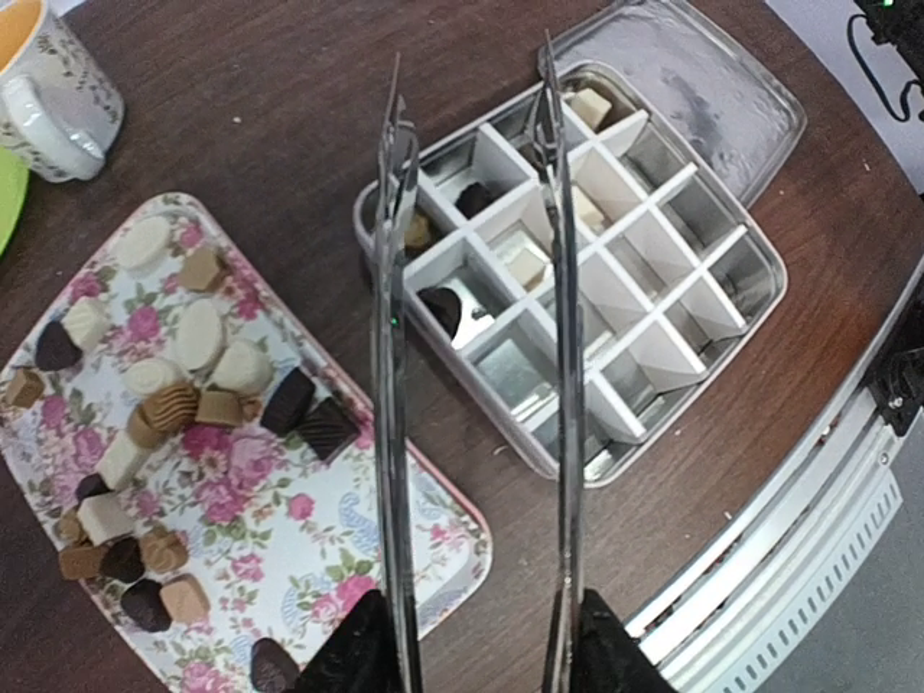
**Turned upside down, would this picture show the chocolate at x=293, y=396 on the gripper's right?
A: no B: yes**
B

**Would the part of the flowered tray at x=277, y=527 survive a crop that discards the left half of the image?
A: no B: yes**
A

